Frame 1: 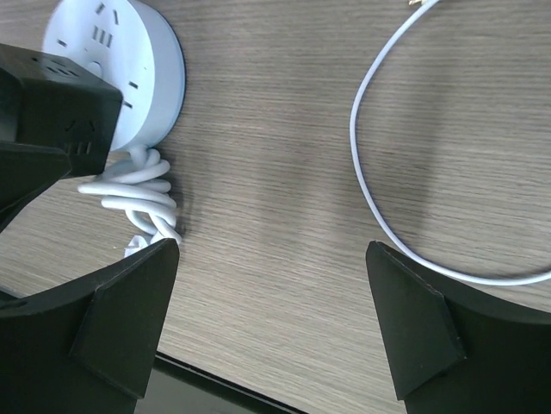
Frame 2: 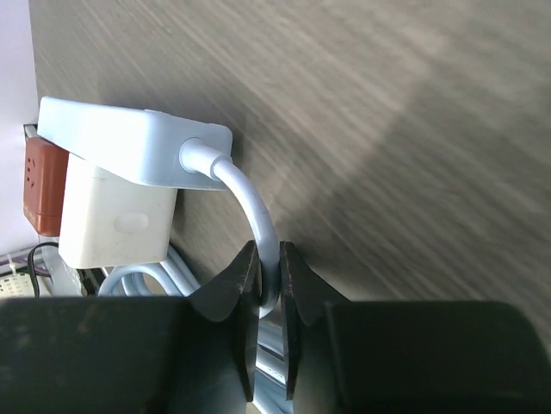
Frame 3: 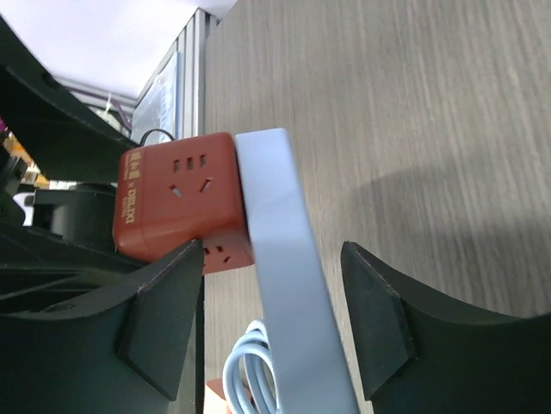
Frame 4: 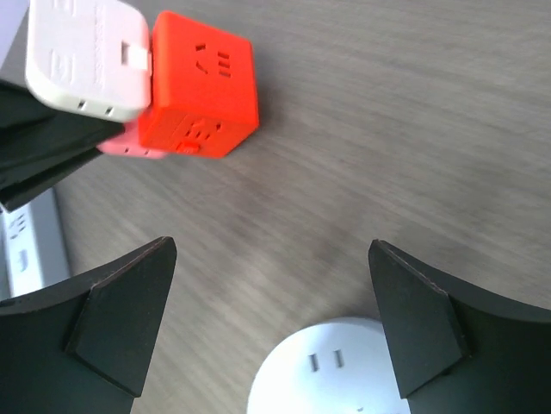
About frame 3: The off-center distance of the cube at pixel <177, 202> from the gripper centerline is 4.1 cm to the left.
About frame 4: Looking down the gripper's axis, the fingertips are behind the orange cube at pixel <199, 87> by 8.9 cm.
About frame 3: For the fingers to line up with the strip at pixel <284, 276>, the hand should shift 0.6 cm to the right.
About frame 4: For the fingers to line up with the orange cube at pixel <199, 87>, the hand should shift 4.0 cm to the left.
